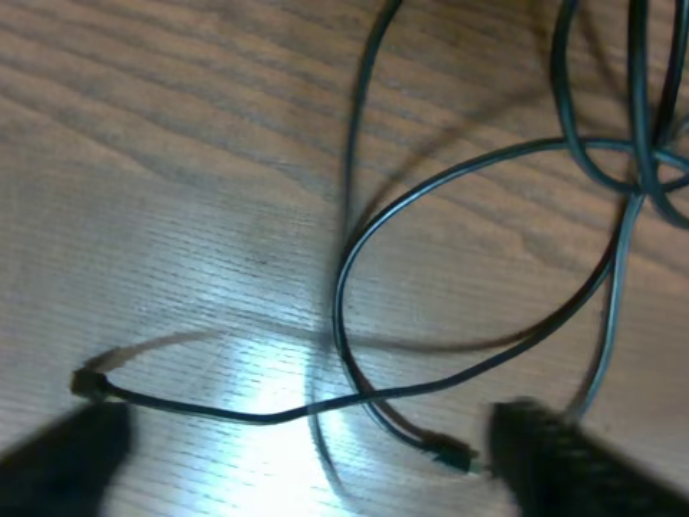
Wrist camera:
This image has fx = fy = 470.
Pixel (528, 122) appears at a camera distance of 202 mm.
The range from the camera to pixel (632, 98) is 197 mm.
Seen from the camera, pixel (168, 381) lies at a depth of 225 mm.
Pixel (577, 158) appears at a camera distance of 206 mm.
